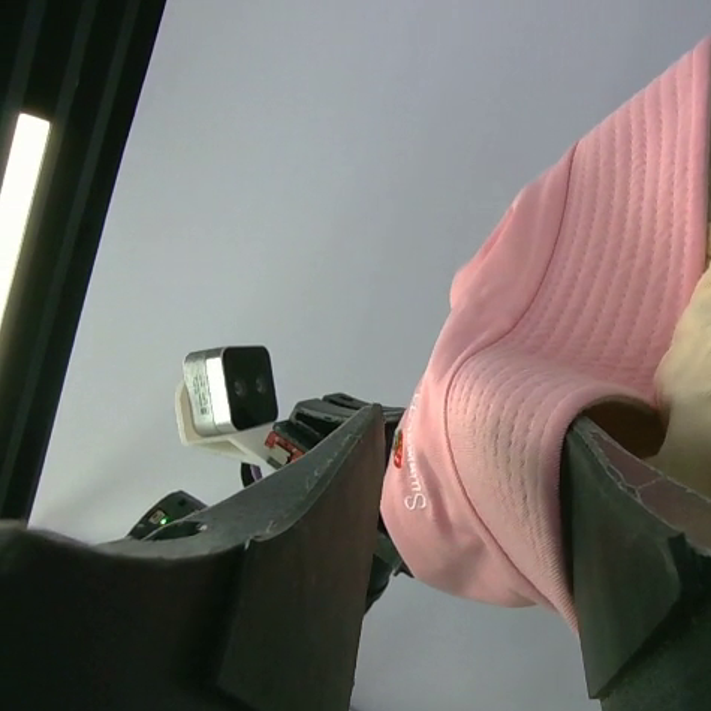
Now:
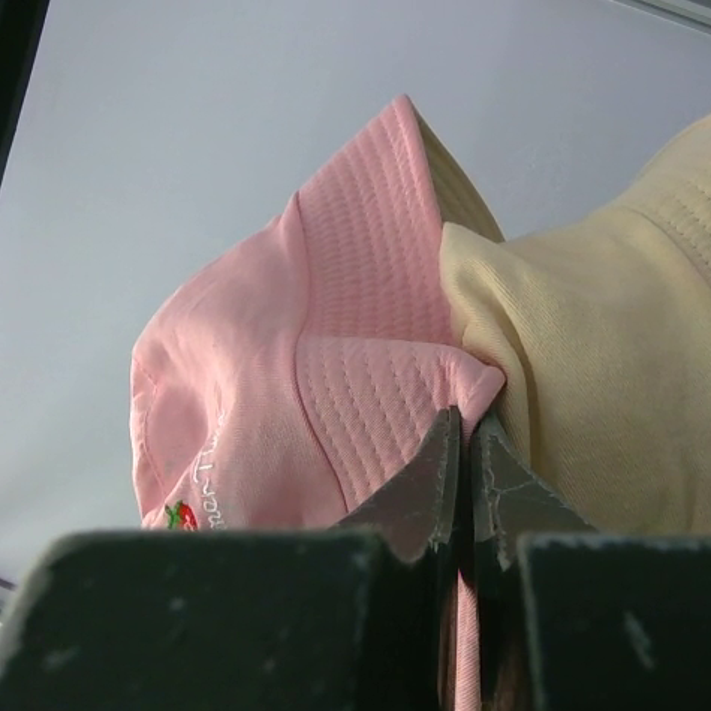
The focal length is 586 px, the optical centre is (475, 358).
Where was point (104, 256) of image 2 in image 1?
[215, 246]
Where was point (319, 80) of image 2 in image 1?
[439, 66]
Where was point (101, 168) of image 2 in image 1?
[215, 157]
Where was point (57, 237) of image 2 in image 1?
[170, 226]
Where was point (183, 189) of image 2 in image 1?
[296, 178]
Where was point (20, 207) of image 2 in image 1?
[136, 197]
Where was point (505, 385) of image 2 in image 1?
moved
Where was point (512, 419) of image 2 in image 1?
moved
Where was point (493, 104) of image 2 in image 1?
[622, 89]
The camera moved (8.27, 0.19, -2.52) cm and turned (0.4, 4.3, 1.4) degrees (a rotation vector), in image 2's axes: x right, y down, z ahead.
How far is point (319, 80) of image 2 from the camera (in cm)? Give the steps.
In image 1: (439, 66)
Lens distortion: small
With the camera's turn undone = (439, 66) rotated by (-0.4, -4.3, -1.4) degrees = (388, 70)
Shift in x = 388 − 319 = 69 px
Pixels from centre = 388 − 475 = -87 px
Depth = (focal length × move right − pixels from centre × move ahead) / shift = (586 × 8.27 − (-87) × (-2.52)) / 69 = (4846.22 − 219.24) / 69 = 4626.98 / 69 = 67.1 cm
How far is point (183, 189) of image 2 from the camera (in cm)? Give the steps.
In image 1: (296, 178)
Lens distortion: small
With the camera's turn undone = (296, 178) rotated by (-0.4, -4.3, -1.4) degrees = (243, 183)
Shift in x = 243 − 183 = 60 px
Pixels from centre = 243 − 475 = -232 px
Depth = (focal length × move right − pixels from centre × move ahead) / shift = (586 × 8.27 − (-232) × (-2.52)) / 60 = (4846.22 − 584.64) / 60 = 4261.58 / 60 = 71.0 cm
